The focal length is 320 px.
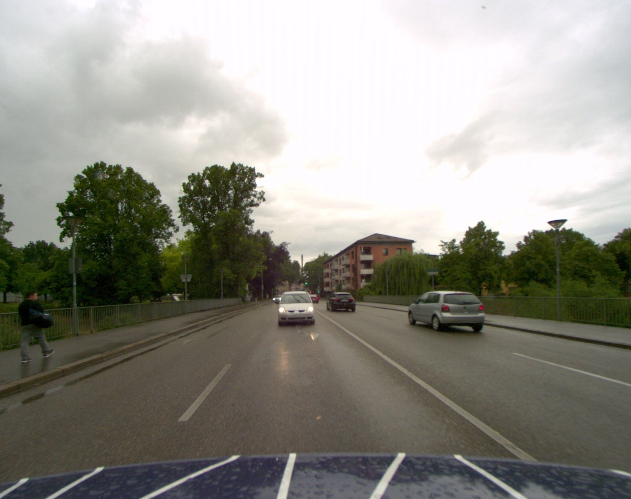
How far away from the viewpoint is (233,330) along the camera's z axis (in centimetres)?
1342

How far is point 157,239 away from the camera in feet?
143

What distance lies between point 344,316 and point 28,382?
50.1ft

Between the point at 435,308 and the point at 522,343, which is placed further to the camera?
the point at 435,308

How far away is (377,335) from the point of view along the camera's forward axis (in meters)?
11.1

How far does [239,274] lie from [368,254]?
29.2 m

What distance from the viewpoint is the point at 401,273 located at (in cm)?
4947

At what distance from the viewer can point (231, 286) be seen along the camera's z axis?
4996 centimetres

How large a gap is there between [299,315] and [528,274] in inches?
2204

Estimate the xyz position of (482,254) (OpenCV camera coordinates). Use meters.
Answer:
(27.59, 1.15, 56.25)

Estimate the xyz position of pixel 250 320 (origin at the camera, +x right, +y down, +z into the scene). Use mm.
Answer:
(-3788, 4104, 17899)

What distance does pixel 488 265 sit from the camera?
54.5m

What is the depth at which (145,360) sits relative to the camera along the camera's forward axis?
299 inches

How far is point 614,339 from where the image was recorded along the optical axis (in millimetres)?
9643

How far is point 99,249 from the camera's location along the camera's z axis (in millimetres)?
40462

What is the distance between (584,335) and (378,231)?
61.7 meters

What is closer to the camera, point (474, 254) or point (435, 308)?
point (435, 308)

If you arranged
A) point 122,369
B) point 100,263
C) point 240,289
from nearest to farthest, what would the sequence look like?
point 122,369, point 100,263, point 240,289

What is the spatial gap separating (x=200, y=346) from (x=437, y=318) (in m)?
8.13

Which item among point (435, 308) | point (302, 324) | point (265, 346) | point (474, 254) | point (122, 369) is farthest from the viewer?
point (474, 254)

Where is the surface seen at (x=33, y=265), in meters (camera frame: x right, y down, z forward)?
(-68.76, 3.68, 73.57)

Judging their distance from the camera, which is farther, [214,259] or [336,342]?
[214,259]

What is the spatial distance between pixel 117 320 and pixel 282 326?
725 centimetres
